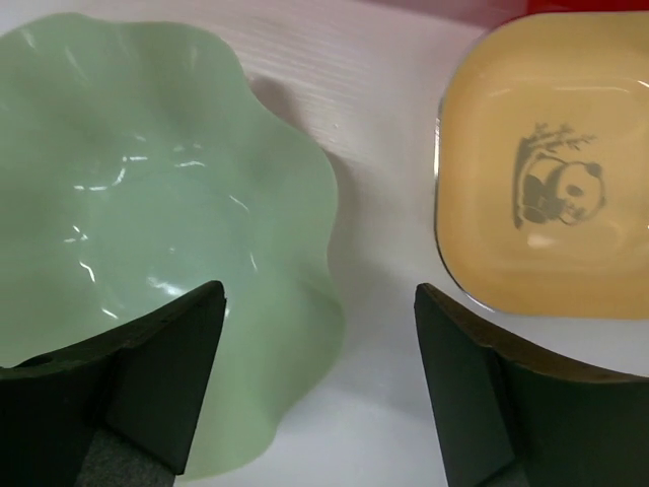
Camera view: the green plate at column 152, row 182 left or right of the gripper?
left

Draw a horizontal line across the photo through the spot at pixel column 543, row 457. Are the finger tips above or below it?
above

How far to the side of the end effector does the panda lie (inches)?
right: 5.1 in

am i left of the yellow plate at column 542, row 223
yes

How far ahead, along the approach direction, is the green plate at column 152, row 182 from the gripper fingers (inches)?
roughly 3.8 in

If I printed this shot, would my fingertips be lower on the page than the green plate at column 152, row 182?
yes

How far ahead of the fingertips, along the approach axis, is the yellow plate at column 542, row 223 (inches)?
roughly 2.7 in

